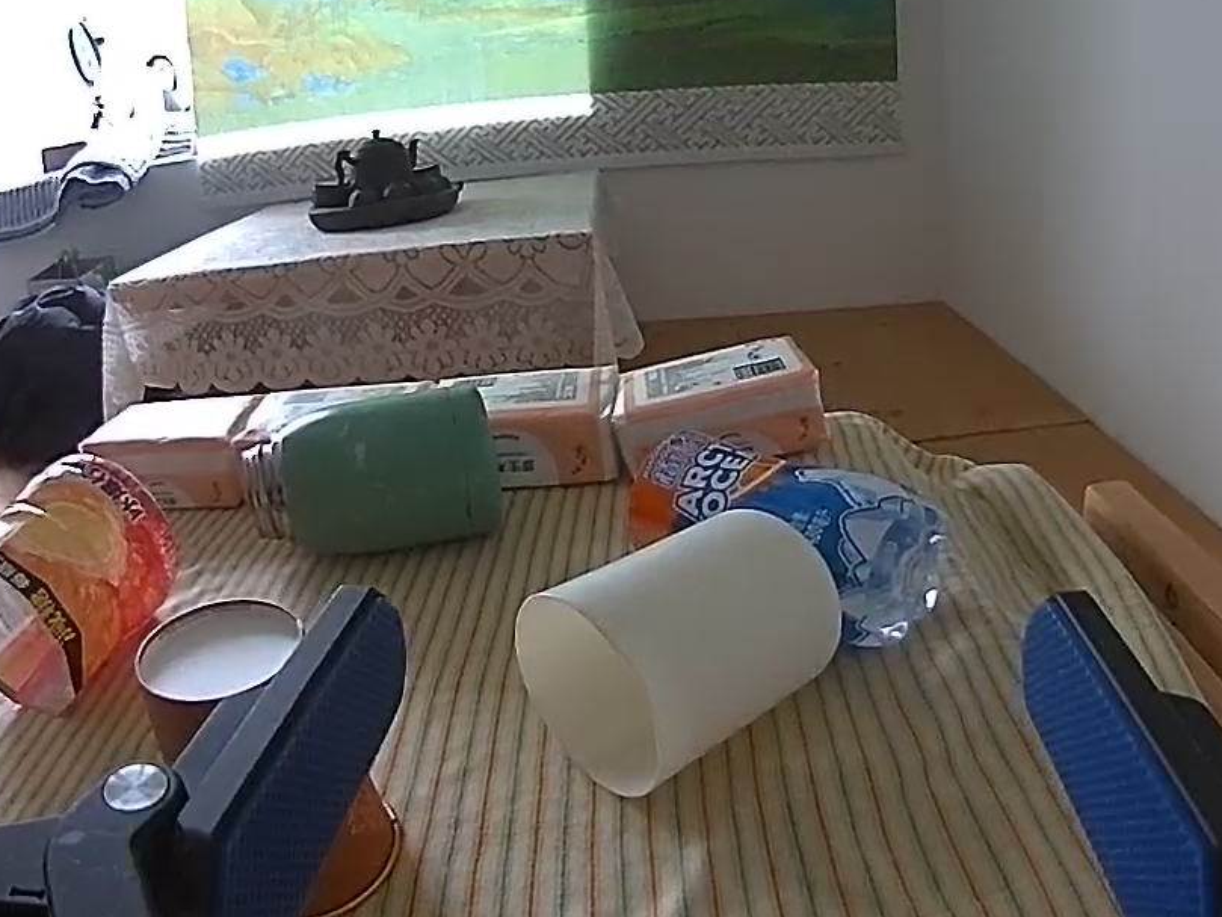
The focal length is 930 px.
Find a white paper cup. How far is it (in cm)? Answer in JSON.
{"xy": [685, 639], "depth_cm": 27.1}
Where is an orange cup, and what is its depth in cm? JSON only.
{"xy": [215, 654], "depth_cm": 22.4}
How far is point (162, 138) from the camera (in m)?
1.758
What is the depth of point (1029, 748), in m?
0.279
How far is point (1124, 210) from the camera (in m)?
1.168
